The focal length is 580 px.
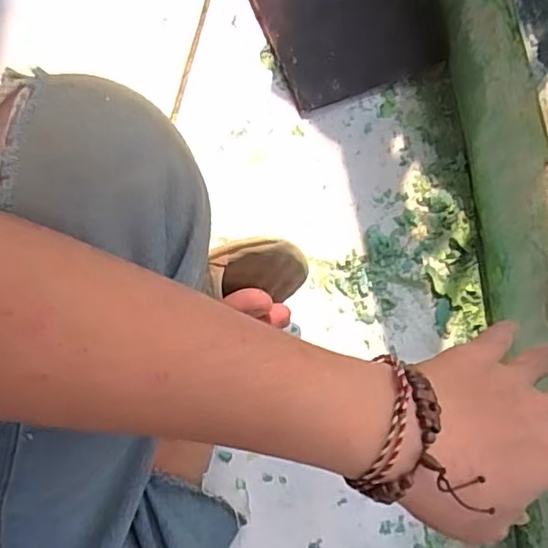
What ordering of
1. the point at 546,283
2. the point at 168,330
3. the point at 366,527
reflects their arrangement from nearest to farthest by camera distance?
the point at 168,330 → the point at 546,283 → the point at 366,527

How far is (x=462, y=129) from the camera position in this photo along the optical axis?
0.50 metres

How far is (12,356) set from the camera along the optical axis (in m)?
0.20

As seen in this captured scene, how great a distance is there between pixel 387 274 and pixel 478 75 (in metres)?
0.17

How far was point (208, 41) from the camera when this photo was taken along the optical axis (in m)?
0.50

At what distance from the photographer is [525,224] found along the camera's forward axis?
0.41m

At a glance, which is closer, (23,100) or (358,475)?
(358,475)

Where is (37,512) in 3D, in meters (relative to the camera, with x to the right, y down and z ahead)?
(-0.121, 0.121, 0.297)

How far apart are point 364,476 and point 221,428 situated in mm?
59

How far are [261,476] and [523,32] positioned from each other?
0.36 meters

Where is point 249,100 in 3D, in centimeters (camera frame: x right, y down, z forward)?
(-2.1, -14.7, 48.6)

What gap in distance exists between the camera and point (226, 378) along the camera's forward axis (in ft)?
0.73

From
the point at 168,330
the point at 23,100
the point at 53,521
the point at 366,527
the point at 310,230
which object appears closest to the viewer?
the point at 168,330

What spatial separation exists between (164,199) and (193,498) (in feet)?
0.67

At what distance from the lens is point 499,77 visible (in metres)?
0.43

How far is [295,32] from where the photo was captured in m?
0.51

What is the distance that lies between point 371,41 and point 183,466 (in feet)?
1.27

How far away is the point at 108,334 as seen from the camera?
0.21m

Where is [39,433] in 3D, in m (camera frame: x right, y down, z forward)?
(-0.114, 0.077, 0.280)

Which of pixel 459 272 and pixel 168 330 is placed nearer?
pixel 168 330

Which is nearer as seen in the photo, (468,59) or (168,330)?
(168,330)

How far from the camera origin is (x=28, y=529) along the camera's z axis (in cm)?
29.9

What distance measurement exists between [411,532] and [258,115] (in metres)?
0.34
